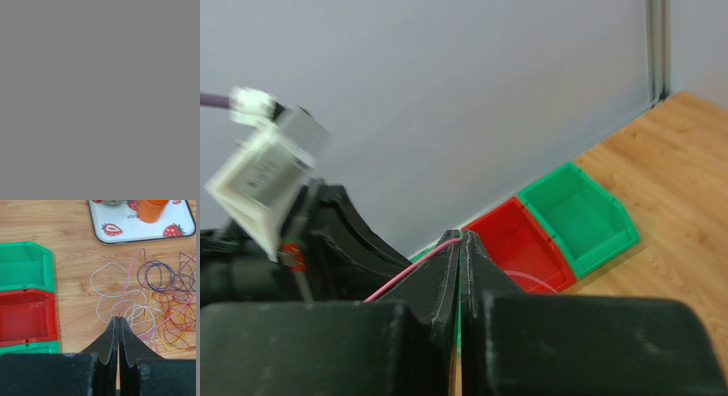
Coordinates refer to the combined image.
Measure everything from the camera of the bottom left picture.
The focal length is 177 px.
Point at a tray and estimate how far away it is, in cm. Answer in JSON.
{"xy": [119, 230], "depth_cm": 56.7}
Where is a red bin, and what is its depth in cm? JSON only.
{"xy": [4, 318], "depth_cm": 44.6}
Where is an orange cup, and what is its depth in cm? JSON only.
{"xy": [152, 210], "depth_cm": 53.2}
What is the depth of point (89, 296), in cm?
49.8
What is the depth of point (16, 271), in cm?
48.0
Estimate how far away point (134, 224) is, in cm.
58.2
